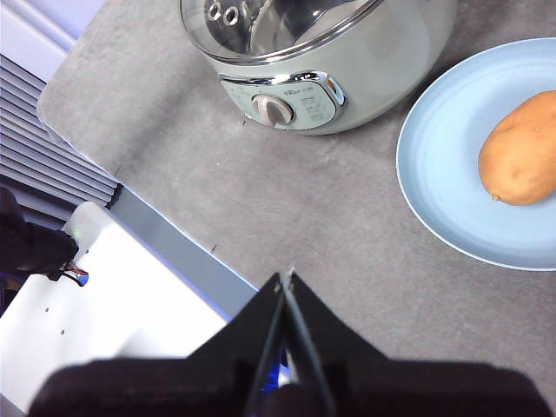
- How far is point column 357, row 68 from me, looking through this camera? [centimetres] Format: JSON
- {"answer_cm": 31.9}
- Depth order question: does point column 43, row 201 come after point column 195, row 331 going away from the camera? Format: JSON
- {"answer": true}
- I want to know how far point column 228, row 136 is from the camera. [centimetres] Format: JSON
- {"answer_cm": 48.7}
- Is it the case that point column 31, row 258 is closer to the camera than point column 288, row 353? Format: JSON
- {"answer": false}
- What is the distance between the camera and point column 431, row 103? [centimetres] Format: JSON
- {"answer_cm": 36.4}
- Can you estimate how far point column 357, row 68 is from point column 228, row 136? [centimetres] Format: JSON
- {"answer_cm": 21.4}
